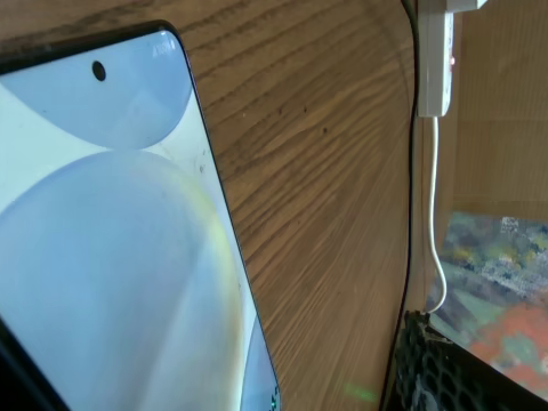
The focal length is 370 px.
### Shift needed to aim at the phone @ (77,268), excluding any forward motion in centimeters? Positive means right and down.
(-3.8, -2.9)

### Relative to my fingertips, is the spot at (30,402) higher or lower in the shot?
lower

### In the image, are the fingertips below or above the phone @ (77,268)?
below

